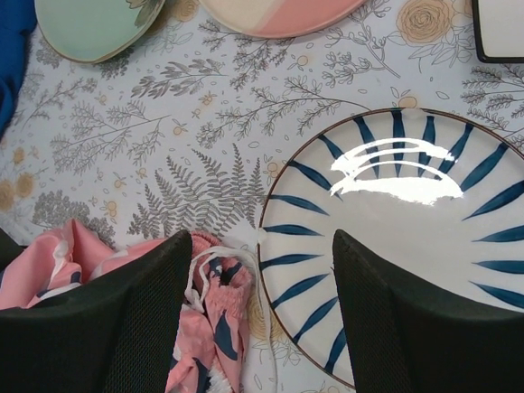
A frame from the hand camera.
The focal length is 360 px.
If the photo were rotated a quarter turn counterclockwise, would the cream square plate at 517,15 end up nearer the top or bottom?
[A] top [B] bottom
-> A
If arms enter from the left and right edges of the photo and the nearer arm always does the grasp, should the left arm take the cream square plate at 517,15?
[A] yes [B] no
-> B
